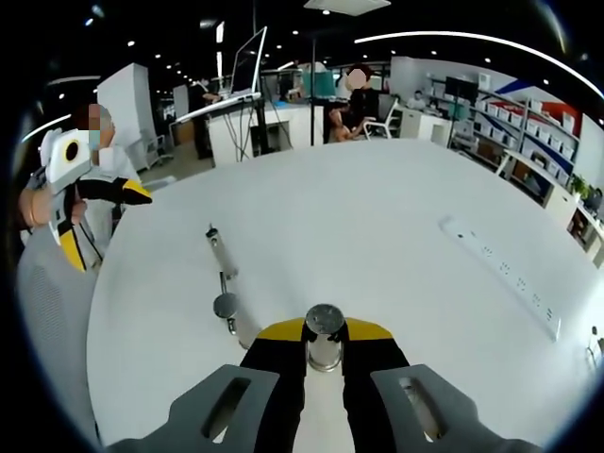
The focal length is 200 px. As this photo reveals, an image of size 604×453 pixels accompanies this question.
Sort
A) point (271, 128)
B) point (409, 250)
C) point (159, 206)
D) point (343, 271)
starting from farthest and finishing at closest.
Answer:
point (271, 128), point (159, 206), point (409, 250), point (343, 271)

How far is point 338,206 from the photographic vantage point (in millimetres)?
321

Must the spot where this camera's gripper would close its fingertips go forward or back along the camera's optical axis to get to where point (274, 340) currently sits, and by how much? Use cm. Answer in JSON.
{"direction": "back", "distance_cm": 4.3}

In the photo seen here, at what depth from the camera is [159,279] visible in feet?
0.652

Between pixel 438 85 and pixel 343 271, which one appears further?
pixel 438 85

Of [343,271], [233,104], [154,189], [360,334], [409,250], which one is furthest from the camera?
[154,189]

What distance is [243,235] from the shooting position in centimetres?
26.7

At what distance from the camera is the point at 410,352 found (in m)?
0.141

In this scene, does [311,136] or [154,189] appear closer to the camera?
[154,189]

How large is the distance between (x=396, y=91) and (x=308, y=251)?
18.043 ft

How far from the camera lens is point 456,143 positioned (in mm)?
3260

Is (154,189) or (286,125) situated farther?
(286,125)

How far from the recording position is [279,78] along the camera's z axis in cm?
315.2

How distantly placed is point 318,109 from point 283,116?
1.209ft

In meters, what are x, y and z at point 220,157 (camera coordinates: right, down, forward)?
(-0.911, -0.715, 1.697)

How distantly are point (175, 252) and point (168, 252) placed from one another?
1.4cm

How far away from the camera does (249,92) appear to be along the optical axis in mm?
492

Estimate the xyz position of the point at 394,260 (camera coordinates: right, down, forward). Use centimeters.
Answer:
(9.6, 3.6, 22.8)

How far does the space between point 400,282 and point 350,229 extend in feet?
0.338

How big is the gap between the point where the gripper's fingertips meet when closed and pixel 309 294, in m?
0.071

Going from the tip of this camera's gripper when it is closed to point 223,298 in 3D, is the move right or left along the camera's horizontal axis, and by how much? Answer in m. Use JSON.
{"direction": "left", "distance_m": 0.064}

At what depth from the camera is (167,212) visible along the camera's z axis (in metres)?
0.320

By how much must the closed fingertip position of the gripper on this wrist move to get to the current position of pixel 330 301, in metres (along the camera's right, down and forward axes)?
(0.012, 0.008, 0.064)

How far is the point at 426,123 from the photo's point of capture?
8.384 feet

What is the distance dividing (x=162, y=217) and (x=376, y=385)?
0.414m

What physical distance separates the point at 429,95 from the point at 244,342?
5.848 m

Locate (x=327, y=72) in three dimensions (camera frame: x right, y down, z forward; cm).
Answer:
(11.3, -134.0, 130.1)
